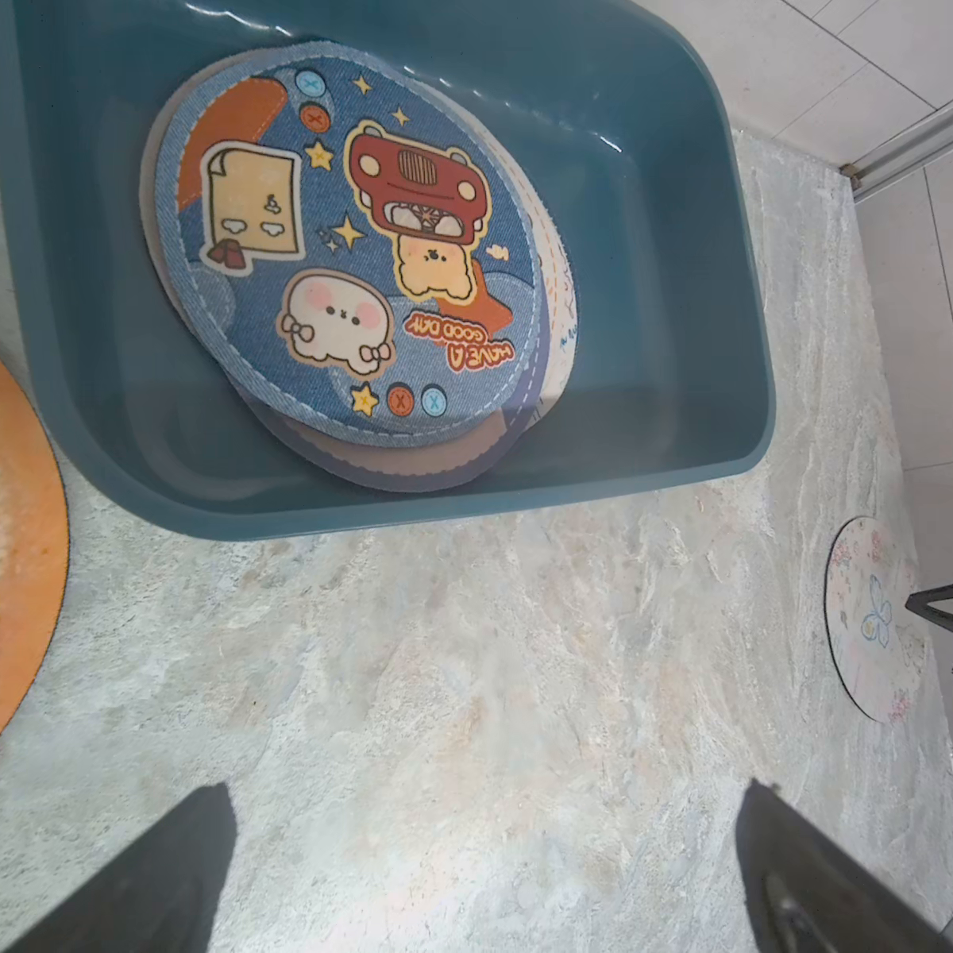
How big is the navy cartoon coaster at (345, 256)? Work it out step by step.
Real span ≈ 17.6 cm
Opposite edges: (184, 318), (508, 176)
Apparent span = √((508 - 184)² + (318 - 176)²) = 354 px
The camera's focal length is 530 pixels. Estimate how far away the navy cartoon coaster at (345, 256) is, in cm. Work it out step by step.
Depth = focal length × real span / apparent span = 530 × 17.6 / 354 = 26.4 cm
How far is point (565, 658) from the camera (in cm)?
30.2
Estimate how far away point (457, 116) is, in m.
0.282
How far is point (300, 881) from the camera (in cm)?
22.0
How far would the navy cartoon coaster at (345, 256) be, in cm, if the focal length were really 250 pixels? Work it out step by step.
Depth = focal length × real span / apparent span = 250 × 17.6 / 354 = 12.4 cm
